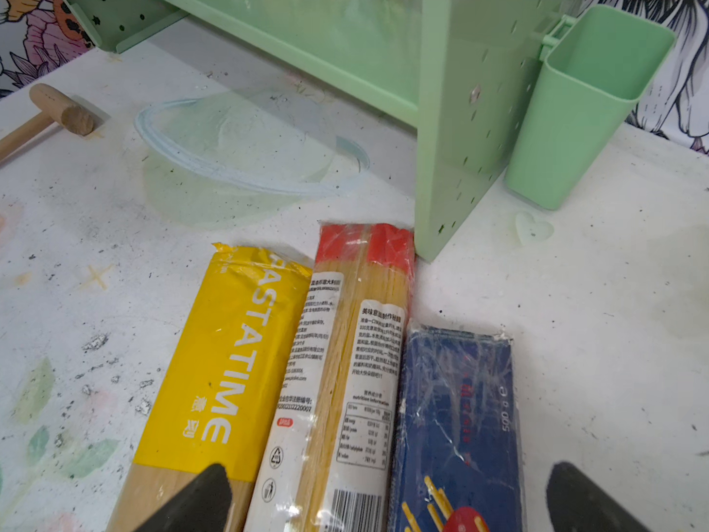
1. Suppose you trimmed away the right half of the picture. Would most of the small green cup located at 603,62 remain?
no
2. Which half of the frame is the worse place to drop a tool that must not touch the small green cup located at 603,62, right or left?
right
